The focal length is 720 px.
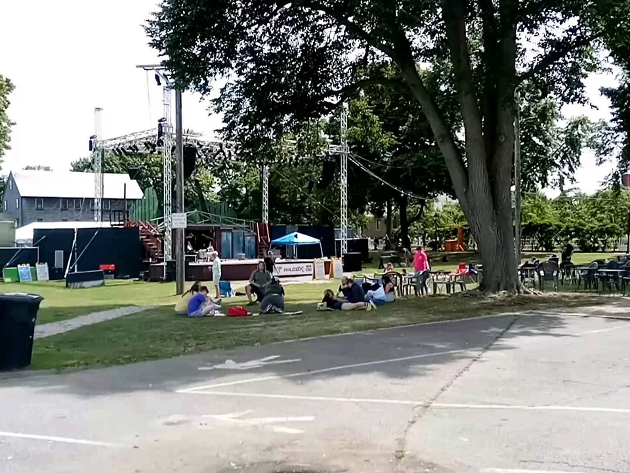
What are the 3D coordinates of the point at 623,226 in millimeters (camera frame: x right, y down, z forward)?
(24543, -810, 57188)

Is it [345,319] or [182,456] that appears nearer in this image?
[182,456]

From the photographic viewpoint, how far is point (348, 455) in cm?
618

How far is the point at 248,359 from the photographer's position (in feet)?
37.2

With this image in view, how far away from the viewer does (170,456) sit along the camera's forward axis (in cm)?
621

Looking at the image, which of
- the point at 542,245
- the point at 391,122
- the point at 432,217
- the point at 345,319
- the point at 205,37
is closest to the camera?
the point at 345,319

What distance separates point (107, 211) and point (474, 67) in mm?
44603

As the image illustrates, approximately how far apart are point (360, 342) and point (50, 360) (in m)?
5.17

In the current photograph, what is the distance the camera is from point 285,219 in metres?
62.4

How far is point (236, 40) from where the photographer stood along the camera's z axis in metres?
20.4

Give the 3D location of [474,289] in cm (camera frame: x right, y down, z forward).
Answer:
(475, 157, 2142)

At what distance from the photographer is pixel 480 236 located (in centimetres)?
2003

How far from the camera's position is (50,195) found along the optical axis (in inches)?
2441

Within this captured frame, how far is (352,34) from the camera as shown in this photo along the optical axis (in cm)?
2066

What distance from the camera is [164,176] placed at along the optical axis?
3329 centimetres

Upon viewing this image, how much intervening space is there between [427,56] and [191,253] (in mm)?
18030

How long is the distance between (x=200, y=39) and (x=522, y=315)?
11.0m

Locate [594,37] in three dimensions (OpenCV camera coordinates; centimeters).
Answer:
(724, -515, 1859)

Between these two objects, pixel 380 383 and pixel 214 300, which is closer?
pixel 380 383

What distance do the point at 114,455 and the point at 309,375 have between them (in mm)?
4066

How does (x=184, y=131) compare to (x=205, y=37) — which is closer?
(x=205, y=37)

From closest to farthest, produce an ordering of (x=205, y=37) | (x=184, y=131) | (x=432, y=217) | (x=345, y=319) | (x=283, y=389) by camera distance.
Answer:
(x=283, y=389) → (x=345, y=319) → (x=205, y=37) → (x=184, y=131) → (x=432, y=217)

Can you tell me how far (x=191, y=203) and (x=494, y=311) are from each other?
39.4 metres
